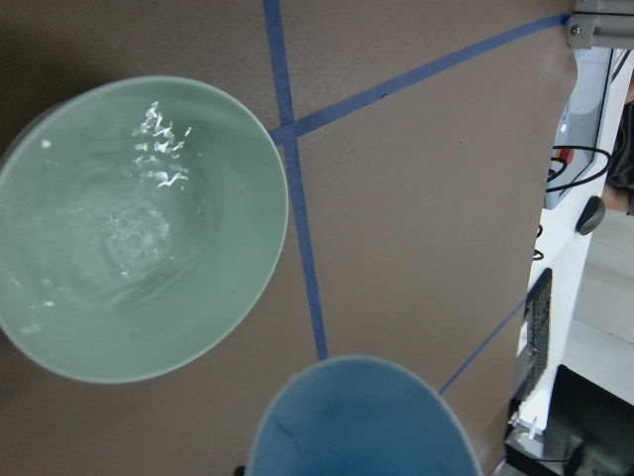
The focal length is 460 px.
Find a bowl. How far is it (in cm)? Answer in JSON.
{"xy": [144, 195], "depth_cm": 20.8}
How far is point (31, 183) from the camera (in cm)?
17.6
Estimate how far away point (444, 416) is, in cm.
15.8
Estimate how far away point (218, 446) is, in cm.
27.8
